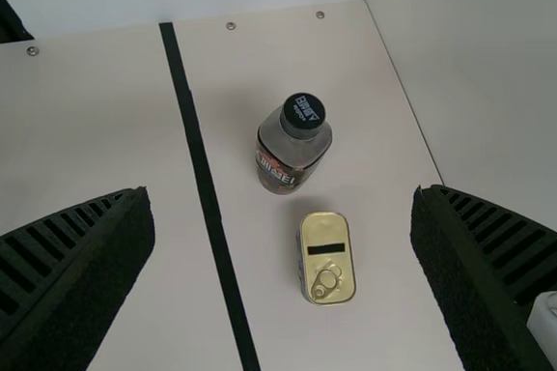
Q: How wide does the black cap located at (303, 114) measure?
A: Approx. 38 mm.
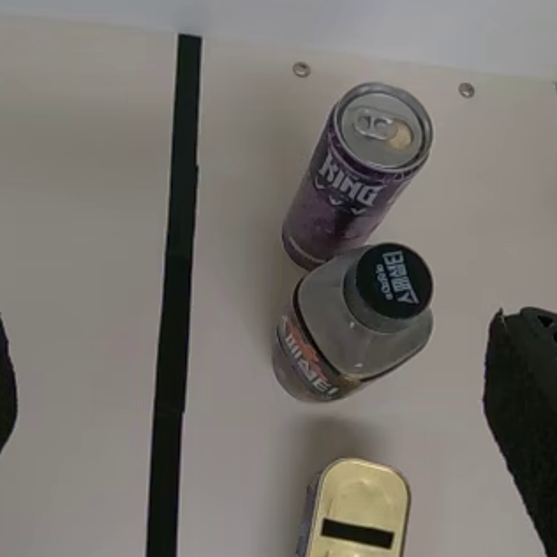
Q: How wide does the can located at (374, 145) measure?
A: Approx. 53 mm.
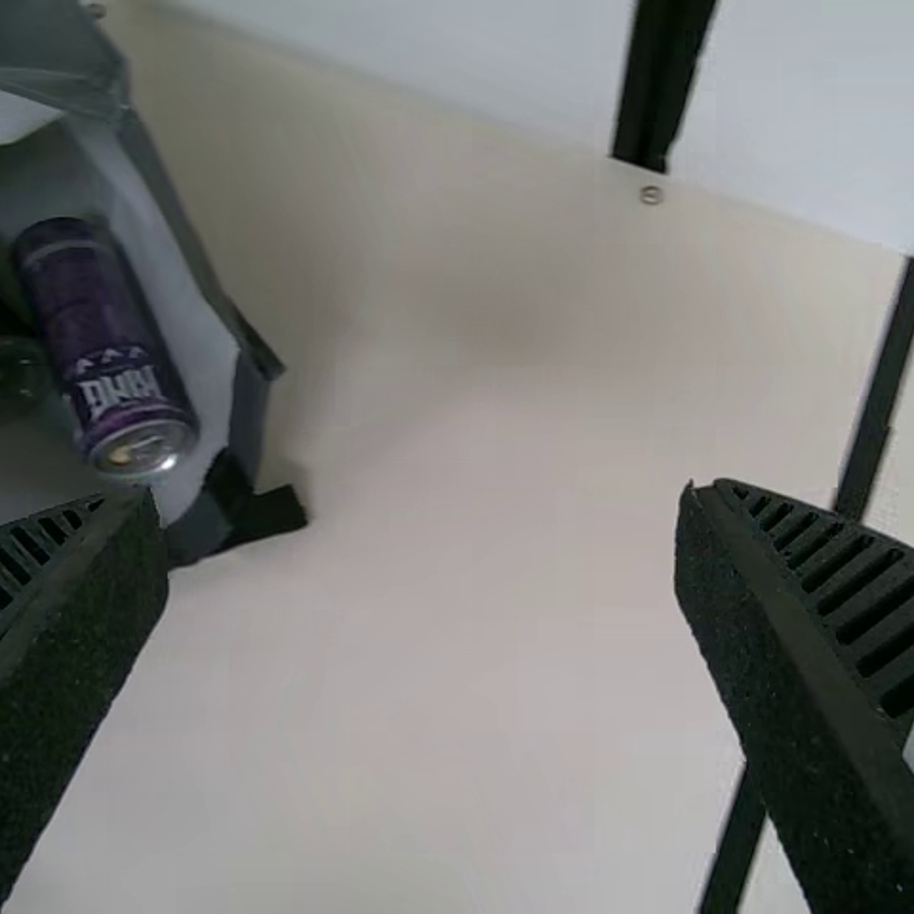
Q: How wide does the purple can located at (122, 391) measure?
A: Approx. 56 mm.
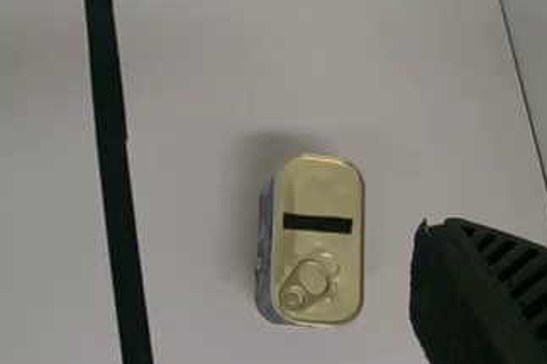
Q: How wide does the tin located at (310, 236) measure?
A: Approx. 62 mm.
